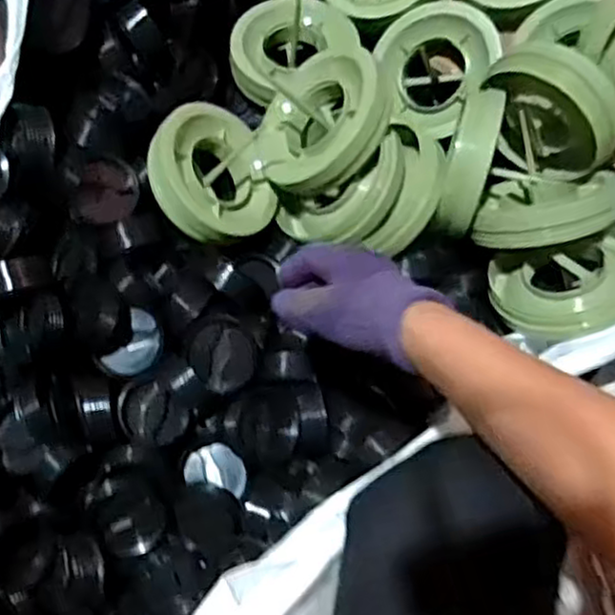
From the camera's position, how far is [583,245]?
2.291 feet

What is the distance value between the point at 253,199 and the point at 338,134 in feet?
0.334

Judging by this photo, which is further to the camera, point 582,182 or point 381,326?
point 582,182

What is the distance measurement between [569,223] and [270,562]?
1.385ft

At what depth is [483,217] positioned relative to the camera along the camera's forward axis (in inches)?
28.93

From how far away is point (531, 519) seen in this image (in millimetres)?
433

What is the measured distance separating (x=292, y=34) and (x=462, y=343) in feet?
1.552

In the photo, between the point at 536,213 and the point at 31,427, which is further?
the point at 536,213

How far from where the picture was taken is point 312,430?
0.623 meters

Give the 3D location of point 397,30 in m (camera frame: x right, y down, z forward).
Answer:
(0.086, -0.281, 0.788)

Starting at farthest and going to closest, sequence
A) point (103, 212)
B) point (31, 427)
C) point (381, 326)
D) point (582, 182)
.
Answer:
1. point (582, 182)
2. point (103, 212)
3. point (31, 427)
4. point (381, 326)

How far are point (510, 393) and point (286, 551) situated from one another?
239 mm

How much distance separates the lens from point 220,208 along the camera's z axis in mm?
675

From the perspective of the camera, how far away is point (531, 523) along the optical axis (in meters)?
0.433

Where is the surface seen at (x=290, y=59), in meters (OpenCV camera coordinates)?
(-0.024, -0.261, 0.794)

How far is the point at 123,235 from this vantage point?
648 mm

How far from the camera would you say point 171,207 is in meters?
0.650

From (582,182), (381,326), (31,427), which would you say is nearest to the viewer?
(381,326)

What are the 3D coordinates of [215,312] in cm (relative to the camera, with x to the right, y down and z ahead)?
(-8.8, 0.6, 64.3)

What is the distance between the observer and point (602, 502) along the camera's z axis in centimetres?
34.9

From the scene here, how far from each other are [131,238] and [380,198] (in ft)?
0.765

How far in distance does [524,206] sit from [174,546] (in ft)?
1.534
